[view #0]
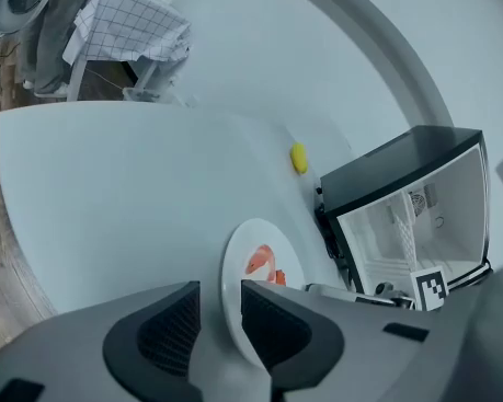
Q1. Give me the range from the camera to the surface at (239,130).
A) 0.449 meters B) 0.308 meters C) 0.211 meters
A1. B

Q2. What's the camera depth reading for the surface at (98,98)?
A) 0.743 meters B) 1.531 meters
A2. A

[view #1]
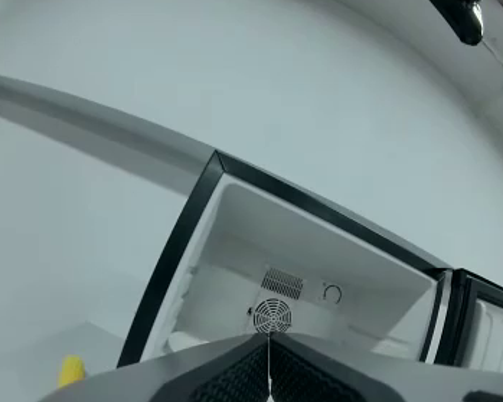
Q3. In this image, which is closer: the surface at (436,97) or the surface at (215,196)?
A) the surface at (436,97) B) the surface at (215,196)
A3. B

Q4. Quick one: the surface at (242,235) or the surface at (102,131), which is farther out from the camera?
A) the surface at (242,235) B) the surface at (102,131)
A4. B

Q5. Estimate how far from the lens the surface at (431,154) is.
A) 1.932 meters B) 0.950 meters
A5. B

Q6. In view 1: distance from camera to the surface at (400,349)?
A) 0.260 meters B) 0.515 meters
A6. A

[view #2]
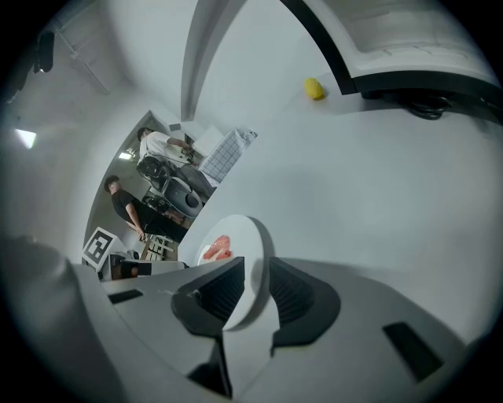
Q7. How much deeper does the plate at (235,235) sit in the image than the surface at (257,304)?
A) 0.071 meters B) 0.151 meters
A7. A

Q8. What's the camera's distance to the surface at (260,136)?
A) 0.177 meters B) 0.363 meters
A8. B

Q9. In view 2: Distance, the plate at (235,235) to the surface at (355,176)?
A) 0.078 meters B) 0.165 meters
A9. B

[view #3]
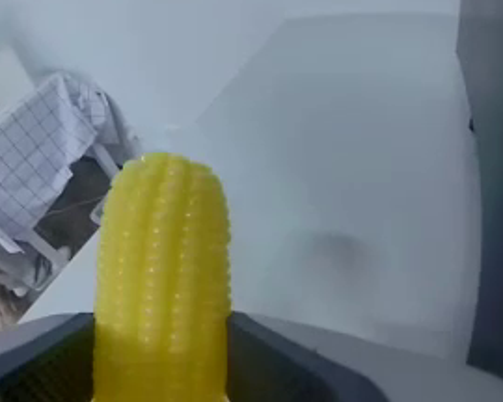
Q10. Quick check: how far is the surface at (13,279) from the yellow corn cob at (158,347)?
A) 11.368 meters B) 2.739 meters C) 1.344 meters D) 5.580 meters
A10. C

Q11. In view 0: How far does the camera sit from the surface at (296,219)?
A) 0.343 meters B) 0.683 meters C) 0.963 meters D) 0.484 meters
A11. A

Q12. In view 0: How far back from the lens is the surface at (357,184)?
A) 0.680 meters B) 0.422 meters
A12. B

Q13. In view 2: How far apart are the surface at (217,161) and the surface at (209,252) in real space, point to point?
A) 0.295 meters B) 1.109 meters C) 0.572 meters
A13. B

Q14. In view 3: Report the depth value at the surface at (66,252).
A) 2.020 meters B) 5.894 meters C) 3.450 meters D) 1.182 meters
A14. D

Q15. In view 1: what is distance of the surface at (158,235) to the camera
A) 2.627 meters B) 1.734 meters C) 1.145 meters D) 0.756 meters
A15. D

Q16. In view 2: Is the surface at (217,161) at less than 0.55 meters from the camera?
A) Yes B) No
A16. B

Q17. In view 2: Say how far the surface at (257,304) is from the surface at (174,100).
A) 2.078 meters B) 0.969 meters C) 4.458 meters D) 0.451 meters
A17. A

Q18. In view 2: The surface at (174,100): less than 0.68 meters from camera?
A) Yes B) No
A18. B

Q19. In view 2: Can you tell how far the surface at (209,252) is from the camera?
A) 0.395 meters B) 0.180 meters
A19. B

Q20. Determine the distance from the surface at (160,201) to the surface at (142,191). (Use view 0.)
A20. 0.017 meters

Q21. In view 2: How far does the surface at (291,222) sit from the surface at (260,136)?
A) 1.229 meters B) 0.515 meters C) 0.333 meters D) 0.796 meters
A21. C

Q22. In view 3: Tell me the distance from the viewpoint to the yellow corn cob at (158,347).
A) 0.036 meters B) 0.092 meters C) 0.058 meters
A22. B

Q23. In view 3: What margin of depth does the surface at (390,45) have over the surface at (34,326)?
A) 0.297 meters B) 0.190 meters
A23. A

